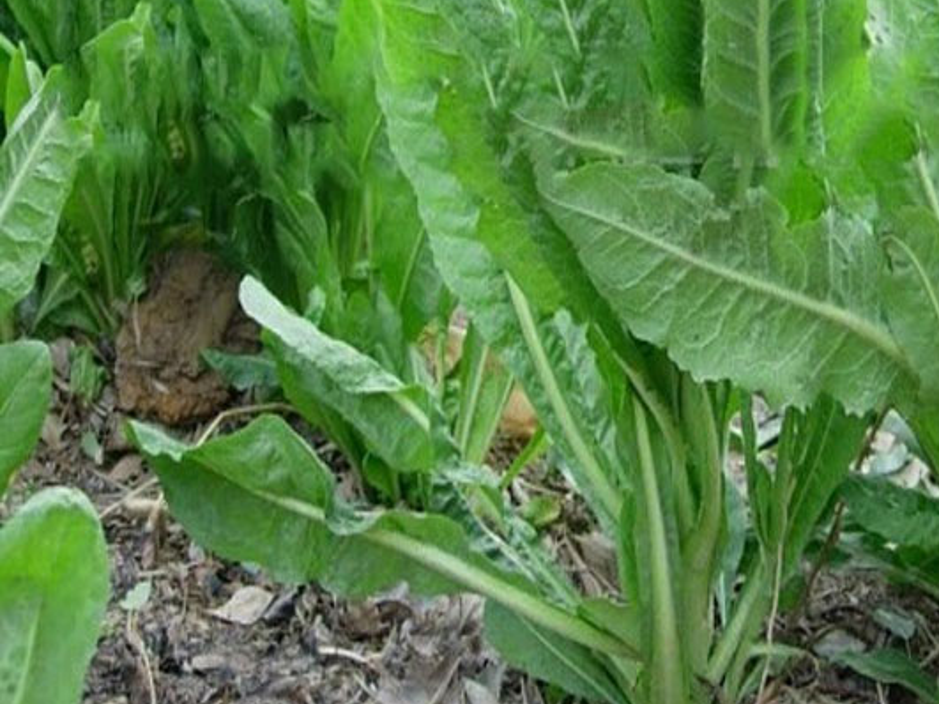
The real width of the wood chunk on soil at column 181, row 340 is roughly 2.9 in.
The camera is separated from the wood chunk on soil at column 181, row 340 by 56.8 in.
The range from the camera to the leafy green plant at column 554, row 96 is 42.6 in.
